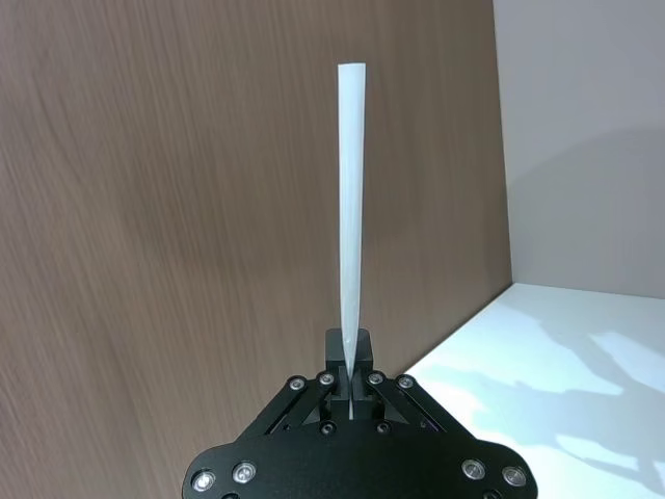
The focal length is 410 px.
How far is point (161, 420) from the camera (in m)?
0.316
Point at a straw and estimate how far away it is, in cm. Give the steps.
Pixel: (349, 209)
Opposite edges: (351, 63), (351, 382)
Apparent size = 382 - 63 = 319 px
Actual size: about 11.7 cm
Depth = focal length * actual size / apparent size = 410 * 11.7 / 319 = 15.0 cm
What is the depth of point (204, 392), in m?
0.340
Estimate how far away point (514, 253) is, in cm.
74.5
